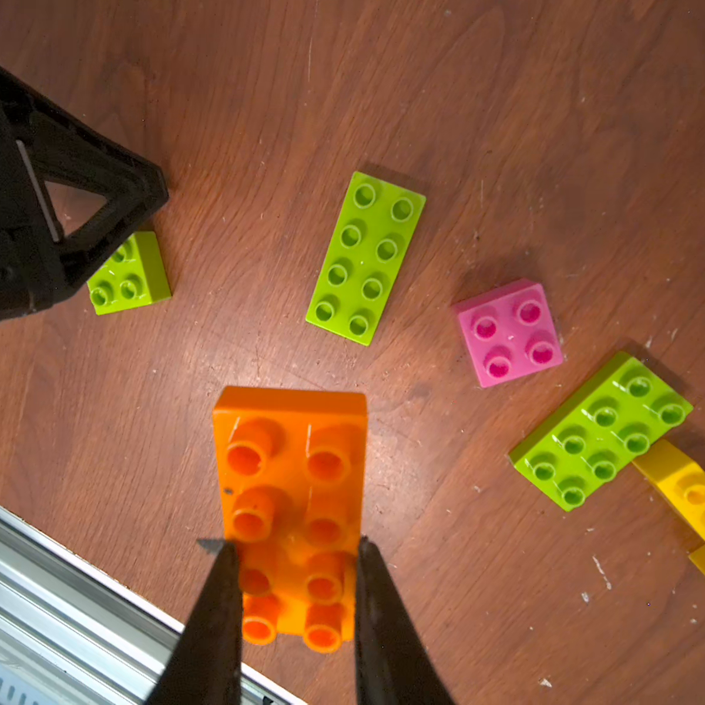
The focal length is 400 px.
> In a Cartesian frame with y pointing up over the image, would subtracting the y of the pink brick @ (507, 326) from the y of the long lime green brick @ (382, 209) give a negative or positive number? Format: JSON
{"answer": "positive"}
> If something moved straight from the lens to each object at the same pace, which trip, to the long lime green brick @ (382, 209) or the orange brick @ (288, 436), would be slower? Format: JSON
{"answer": "the long lime green brick"}
> Which of the long lime green brick @ (382, 209) or the orange brick @ (288, 436) could a straight wire from the camera reach using the shorter length? Format: JSON
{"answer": "the orange brick"}
> If the orange brick @ (288, 436) and the pink brick @ (507, 326) swapped places, which way would the pink brick @ (507, 326) have to move across the image, left or right? Format: JSON
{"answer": "left"}
> Would shoving the pink brick @ (507, 326) leftward bring it closer to the middle of the picture? Format: JSON
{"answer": "yes"}
